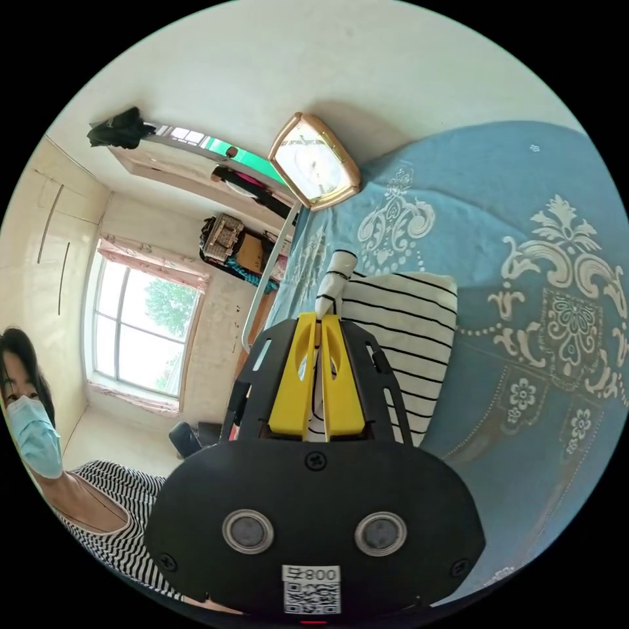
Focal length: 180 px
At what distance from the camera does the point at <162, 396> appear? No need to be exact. 319 centimeters
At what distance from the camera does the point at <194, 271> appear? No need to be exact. 279 centimeters
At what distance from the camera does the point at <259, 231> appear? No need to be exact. 244 centimeters
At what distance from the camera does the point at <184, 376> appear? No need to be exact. 327 centimeters
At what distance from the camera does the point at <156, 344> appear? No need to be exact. 296 centimeters
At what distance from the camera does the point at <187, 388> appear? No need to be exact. 332 centimeters
